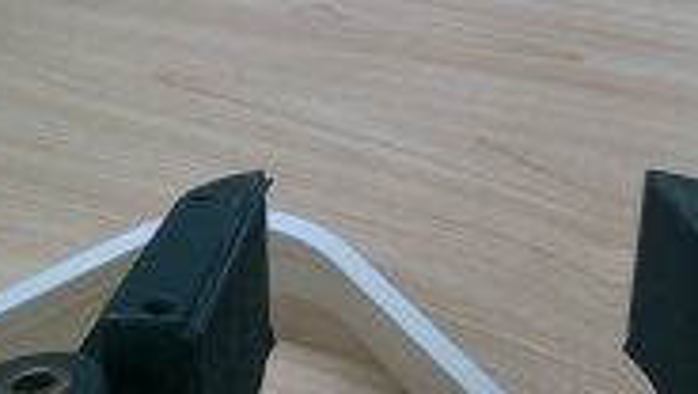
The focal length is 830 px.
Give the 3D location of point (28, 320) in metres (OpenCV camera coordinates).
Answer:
(-0.071, 0.027, 0.186)

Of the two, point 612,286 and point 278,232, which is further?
point 612,286

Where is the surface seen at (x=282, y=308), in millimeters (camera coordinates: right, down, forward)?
(-17, 30, 220)

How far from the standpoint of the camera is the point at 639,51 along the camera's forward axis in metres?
0.30

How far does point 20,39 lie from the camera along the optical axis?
0.32 meters

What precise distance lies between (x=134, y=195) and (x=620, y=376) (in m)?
0.15

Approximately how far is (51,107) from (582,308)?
18.8 cm

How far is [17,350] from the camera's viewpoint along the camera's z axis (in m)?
0.19

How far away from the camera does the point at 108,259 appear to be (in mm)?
190

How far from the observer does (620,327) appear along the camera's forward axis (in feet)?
0.69

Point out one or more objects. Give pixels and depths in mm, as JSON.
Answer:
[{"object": "wooden desk", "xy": [157, 13], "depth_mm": 328}]

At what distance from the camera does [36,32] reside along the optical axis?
0.32 meters

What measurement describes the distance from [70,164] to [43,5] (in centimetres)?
10.1

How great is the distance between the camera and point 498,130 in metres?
0.27

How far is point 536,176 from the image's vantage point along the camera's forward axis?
0.832 ft

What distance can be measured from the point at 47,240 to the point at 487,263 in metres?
0.13

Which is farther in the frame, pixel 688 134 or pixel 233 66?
pixel 233 66

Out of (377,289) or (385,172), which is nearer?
(377,289)
